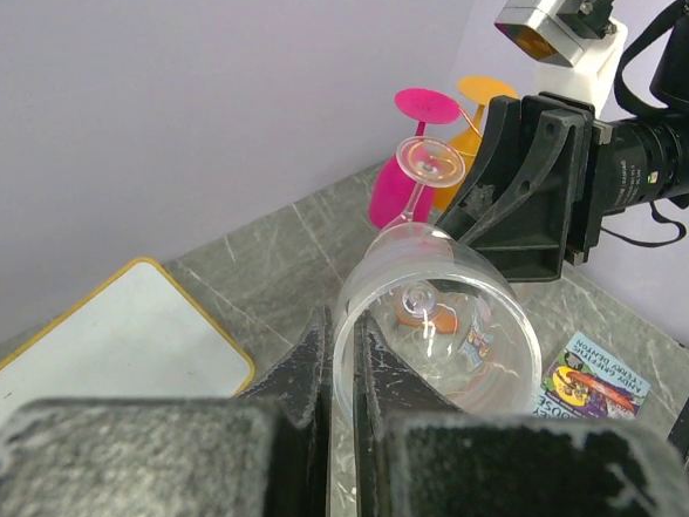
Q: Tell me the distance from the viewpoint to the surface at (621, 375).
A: Close to 68.9 centimetres.
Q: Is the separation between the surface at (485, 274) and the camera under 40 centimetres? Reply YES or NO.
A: YES.
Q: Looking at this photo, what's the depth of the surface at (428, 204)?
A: About 57.5 centimetres from the camera.
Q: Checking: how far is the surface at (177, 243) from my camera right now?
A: 73.4 centimetres from the camera.
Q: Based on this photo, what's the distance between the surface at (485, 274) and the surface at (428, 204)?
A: roughly 43.2 centimetres
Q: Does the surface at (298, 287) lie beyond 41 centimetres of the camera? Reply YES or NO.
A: YES.
